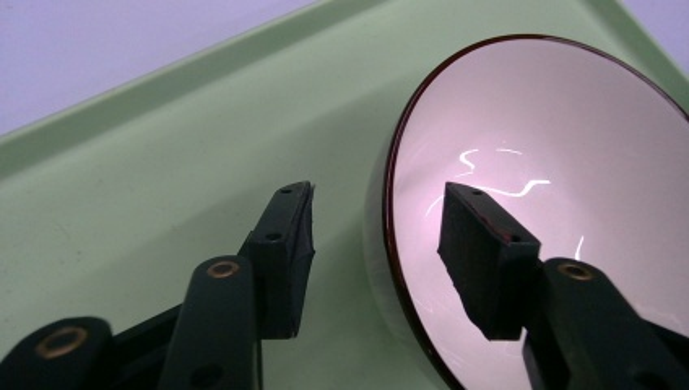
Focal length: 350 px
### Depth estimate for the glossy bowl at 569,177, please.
Depth: 200 millimeters.

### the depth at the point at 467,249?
About 96 millimeters from the camera.

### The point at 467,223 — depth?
I'd say 96 millimeters.

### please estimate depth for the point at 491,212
It's about 94 millimeters away.

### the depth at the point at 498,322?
Estimated at 84 millimeters.

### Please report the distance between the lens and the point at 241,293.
Approximately 66 millimeters.

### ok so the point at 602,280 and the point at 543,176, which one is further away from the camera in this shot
The point at 543,176, by depth.

